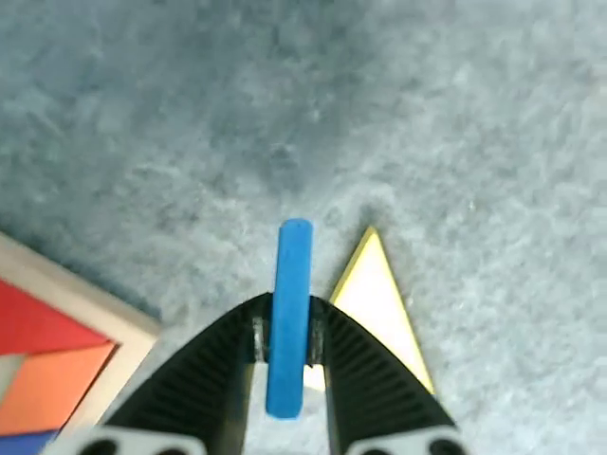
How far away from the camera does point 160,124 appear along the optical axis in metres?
0.14

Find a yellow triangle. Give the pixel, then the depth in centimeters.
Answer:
(379, 303), 16.8 centimeters

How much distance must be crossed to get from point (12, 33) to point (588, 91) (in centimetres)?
18.3

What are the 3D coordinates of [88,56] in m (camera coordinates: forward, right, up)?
(0.133, -0.070, 0.053)

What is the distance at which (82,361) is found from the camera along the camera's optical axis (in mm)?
163

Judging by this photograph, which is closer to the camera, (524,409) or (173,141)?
(173,141)

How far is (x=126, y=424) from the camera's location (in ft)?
0.25

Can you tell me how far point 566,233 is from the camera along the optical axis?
15.8 centimetres

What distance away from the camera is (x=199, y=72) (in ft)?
0.45

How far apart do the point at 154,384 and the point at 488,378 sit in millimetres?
146

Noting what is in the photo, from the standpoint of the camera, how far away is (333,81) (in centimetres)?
13.8

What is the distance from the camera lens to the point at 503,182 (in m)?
0.15

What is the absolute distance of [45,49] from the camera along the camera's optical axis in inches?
5.20

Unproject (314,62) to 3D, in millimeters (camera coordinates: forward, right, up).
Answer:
(136, 0, 52)

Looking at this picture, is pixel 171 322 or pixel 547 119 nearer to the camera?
pixel 547 119

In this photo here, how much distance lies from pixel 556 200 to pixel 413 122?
0.06 meters

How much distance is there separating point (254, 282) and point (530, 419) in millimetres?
137

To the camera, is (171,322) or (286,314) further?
(171,322)
